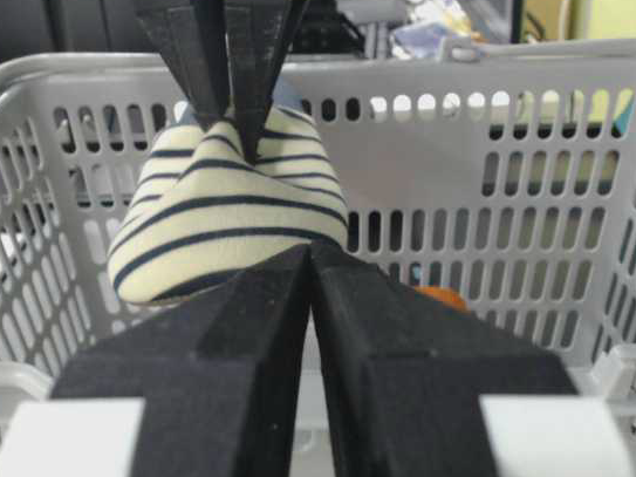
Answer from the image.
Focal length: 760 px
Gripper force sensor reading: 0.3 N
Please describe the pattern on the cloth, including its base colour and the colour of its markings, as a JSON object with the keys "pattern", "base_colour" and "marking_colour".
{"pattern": "stripes", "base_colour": "cream", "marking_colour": "dark navy"}
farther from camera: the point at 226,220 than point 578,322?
No
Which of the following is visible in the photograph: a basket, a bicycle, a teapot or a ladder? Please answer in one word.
Basket
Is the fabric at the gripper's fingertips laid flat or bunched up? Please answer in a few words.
Bunched up
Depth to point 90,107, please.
419 millimeters from the camera.
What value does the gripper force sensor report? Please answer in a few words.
0.3 N
